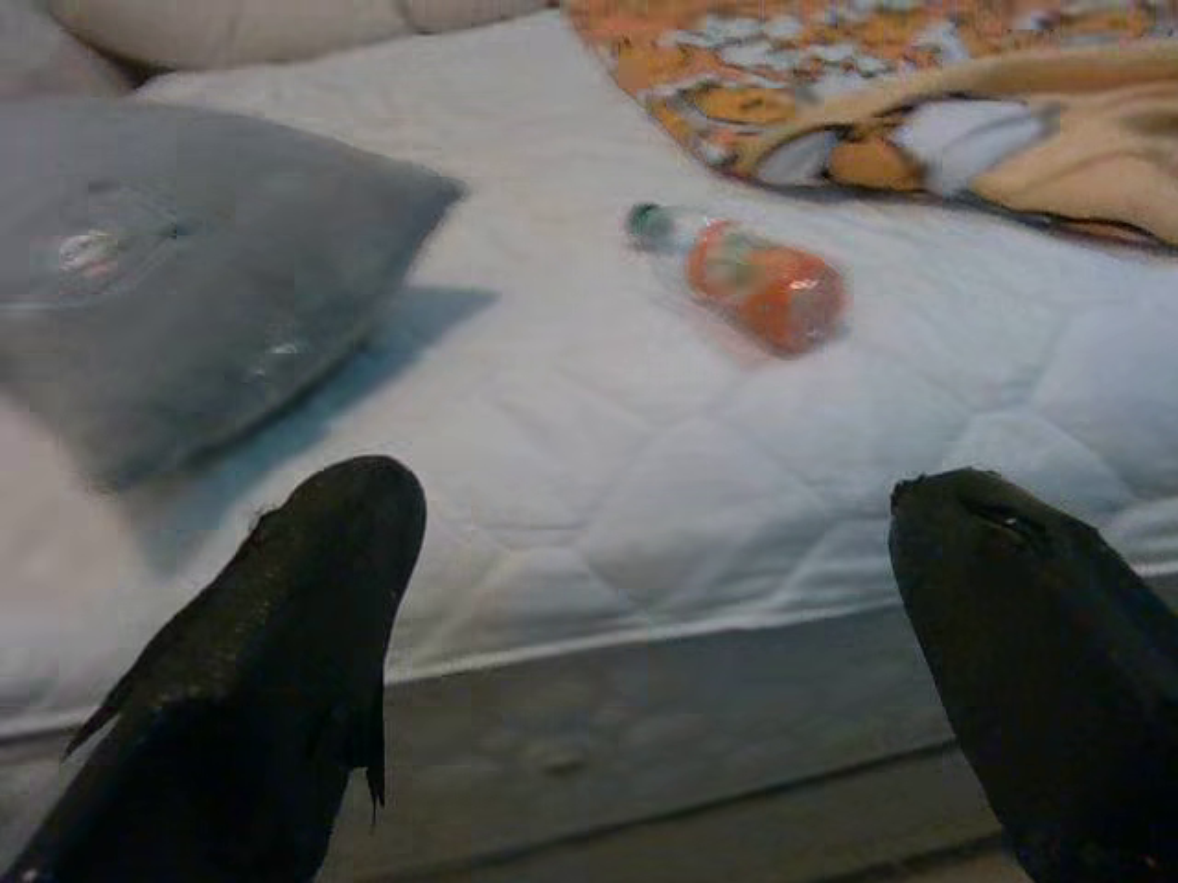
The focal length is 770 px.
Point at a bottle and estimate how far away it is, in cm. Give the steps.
Pixel: (746, 282)
Edge pixels: (716, 313), (749, 231)
Apparent size = sqrt((749 - 716)^2 + (313 - 231)^2) = 88 px
Physical size ≈ 5.7 cm
Distance = focal length * physical size / apparent size = 770 * 5.7 / 88 = 49.9 cm
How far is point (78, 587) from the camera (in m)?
0.418
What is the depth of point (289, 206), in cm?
43.5
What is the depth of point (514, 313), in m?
0.551
